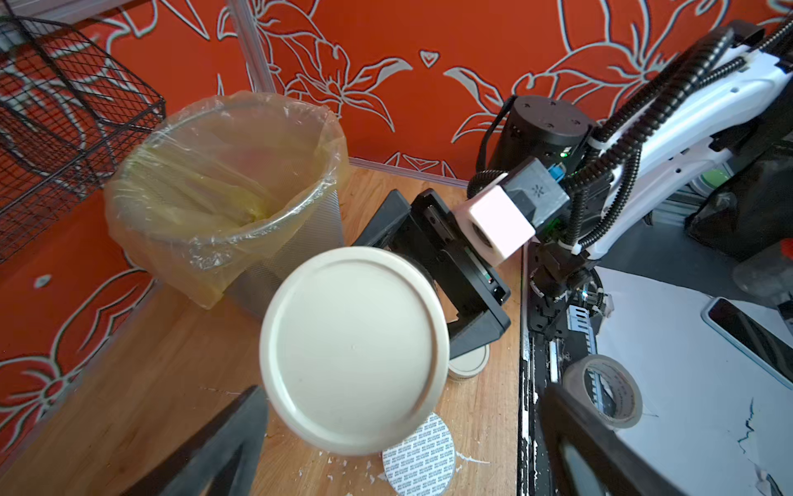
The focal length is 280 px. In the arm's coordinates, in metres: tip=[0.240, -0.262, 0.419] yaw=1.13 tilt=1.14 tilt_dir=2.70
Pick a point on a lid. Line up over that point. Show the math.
Lid: at (353, 345)
Where the gripper would land: (401, 412)
Offset right in the image ≈ -0.020 m
Offset up in the image ≈ 0.021 m
Image right, in the arm's axes = (cos(yaw), sin(yaw)) = (cos(1.13), sin(1.13)) = (0.427, 0.904)
Image up, in the arm's axes = (-sin(yaw), cos(yaw)) = (-0.904, 0.427)
Move = offset right · image right + offset up · image up = -0.020 · (0.427, 0.904) + 0.021 · (-0.904, 0.427) = (-0.028, -0.009) m
Target = tip + move = (0.240, -0.262) + (-0.028, -0.009) = (0.212, -0.271) m
Length of the move = √((-0.028)² + (-0.009)²) = 0.029 m
Already lined up (within 0.02 m)? 0.029 ≥ 0.02, so no
